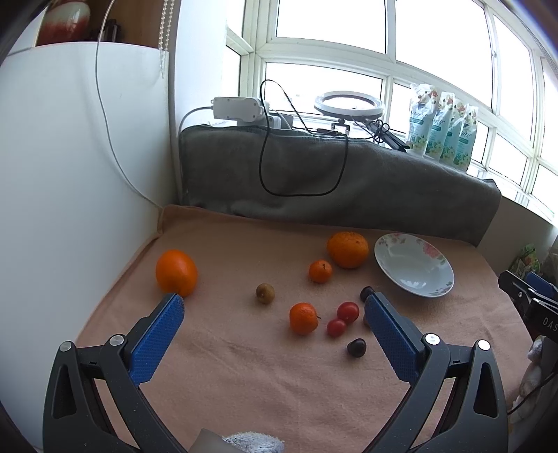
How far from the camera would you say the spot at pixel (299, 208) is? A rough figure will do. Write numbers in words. Forty-two centimetres.
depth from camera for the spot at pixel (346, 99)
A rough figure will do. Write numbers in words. Sixty-seven centimetres.
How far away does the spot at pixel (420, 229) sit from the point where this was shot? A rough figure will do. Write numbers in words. Forty-three centimetres.
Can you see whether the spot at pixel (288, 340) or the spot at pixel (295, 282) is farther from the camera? The spot at pixel (295, 282).
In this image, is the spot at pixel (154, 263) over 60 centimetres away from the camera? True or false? False.
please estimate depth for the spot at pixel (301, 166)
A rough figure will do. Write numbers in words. Thirty-eight centimetres.
